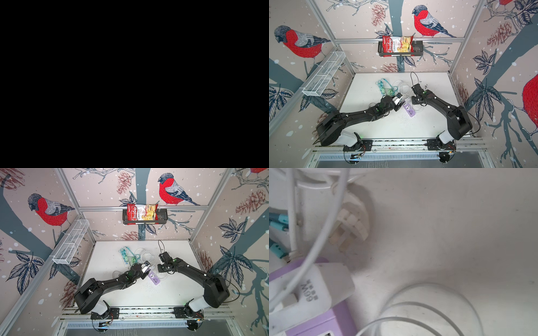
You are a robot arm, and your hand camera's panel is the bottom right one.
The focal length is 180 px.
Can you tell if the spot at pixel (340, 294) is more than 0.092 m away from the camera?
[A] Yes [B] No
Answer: [A] Yes
